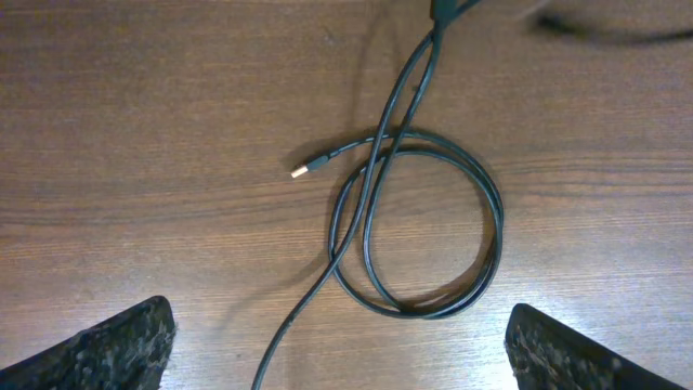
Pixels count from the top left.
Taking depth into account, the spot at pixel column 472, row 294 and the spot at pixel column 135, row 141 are 29.6 cm apart.
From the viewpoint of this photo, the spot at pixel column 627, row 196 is 29.3 cm away.
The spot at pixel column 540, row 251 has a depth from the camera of 29.3 cm.
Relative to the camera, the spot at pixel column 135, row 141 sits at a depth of 27.2 cm.
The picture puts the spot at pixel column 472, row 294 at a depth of 28.9 cm.
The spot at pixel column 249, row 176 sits 27.8 cm from the camera.
